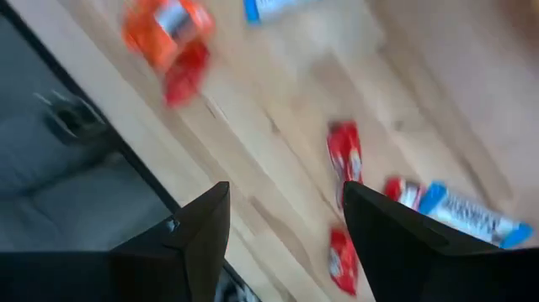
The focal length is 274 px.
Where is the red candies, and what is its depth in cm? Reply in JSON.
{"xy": [345, 156], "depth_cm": 26.5}
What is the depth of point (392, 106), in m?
0.25
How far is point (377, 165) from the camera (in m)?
0.27
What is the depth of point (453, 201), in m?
0.26
